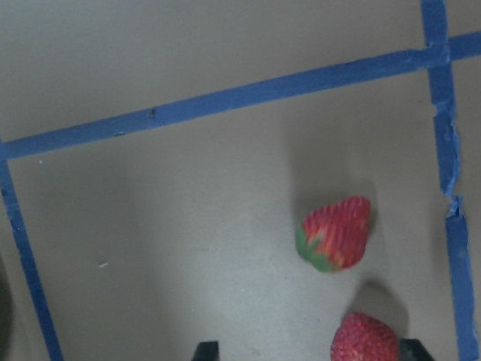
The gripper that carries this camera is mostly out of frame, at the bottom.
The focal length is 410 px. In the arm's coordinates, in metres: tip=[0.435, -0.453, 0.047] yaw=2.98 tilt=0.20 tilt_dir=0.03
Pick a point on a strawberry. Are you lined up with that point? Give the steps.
Strawberry: pixel (331, 237)
Where the gripper would land: (321, 308)
Error right in the image: about 0.007 m
Error up in the image: about 0.042 m
Image right, in the arm's axes = (cos(yaw), sin(yaw)) = (cos(2.98), sin(2.98)) = (-0.987, 0.161)
Image up, in the arm's axes = (-sin(yaw), cos(yaw)) = (-0.161, -0.987)
Move = error right * image right + error up * image up = 0.007 * (-0.987, 0.161) + 0.042 * (-0.161, -0.987) = (-0.014, -0.040) m
Goal = tip + move = (0.435, -0.453) + (-0.014, -0.040) = (0.421, -0.493) m
Distance to move = sqrt((-0.014)^2 + (-0.040)^2) = 0.042 m
Lined up (within 0.02 m)? 0.042 >= 0.02, so no
